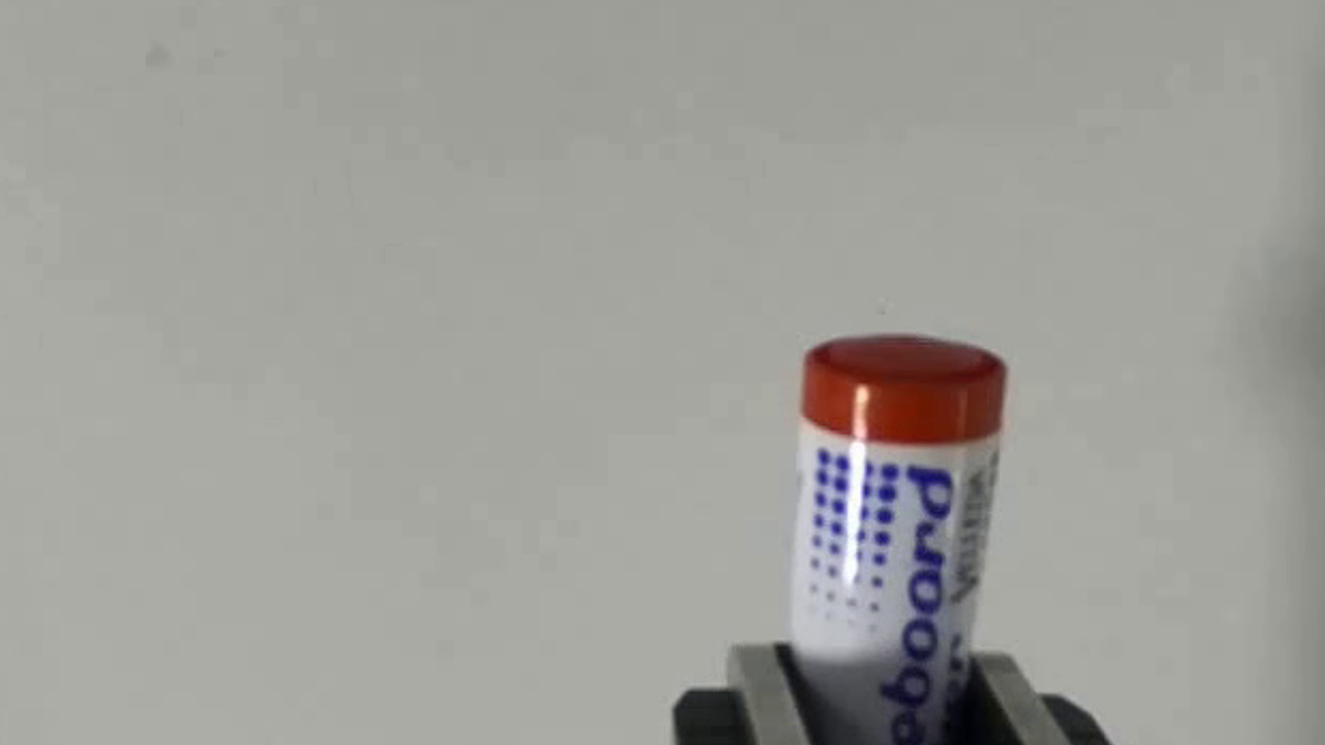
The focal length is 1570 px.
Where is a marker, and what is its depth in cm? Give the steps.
Pixel: (897, 392)
Endpoints: (792, 615), (969, 633)
Size in pixels = √((969 - 792)² + (633 - 615)²) = 178 px
Physical size ≈ 1.8 cm
Distance from the camera = focal length × physical size / size in pixels = 1570 × 1.8 / 178 = 15.9 cm
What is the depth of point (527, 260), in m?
0.217
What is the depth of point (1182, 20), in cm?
19.8
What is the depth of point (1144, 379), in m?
0.223
